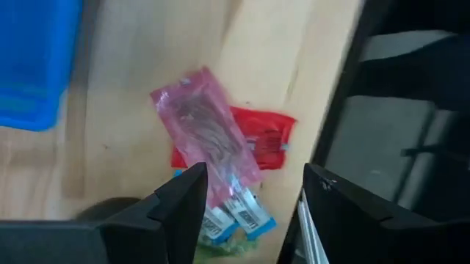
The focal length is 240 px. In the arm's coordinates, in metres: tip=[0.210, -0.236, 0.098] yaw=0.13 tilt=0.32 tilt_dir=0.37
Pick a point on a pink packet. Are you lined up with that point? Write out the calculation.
Pink packet: pixel (192, 105)
Where the gripper would land: (210, 124)
Error right in the image ≈ -0.015 m
Error up in the image ≈ 0.016 m
Image right, in the arm's axes = (cos(yaw), sin(yaw)) = (cos(0.13), sin(0.13)) = (0.992, 0.130)
Image up, in the arm's axes = (-sin(yaw), cos(yaw)) = (-0.130, 0.992)
Move = error right × image right + error up × image up = -0.015 × (0.992, 0.130) + 0.016 × (-0.130, 0.992) = (-0.017, 0.014) m
New position = tip + move = (0.210, -0.236) + (-0.017, 0.014) = (0.193, -0.222) m
Length of the move = √((-0.017)² + 0.014²) = 0.022 m
Lined up (within 0.02 m)? 0.022 ≥ 0.02, so no
